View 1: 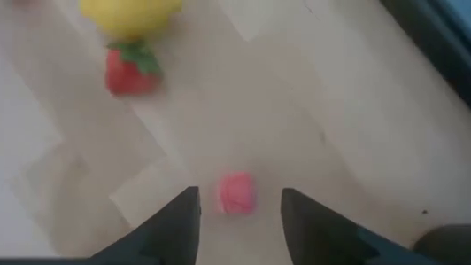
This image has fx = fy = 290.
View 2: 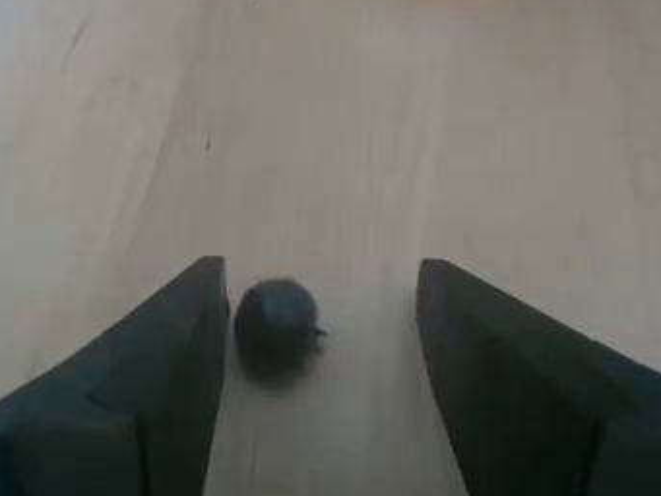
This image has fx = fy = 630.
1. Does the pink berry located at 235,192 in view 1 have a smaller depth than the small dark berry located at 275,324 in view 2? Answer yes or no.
no
